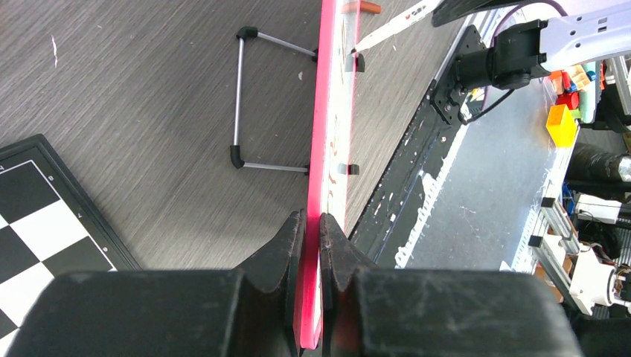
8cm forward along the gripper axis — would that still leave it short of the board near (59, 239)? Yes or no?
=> No
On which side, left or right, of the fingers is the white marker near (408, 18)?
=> That's right.
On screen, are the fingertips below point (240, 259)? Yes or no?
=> No.
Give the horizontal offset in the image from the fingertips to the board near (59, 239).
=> Something like 20.2cm to the left.
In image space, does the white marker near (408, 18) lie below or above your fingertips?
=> In the picture, the white marker near (408, 18) is above the fingertips.
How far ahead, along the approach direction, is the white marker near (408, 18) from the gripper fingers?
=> Approximately 14.0cm.
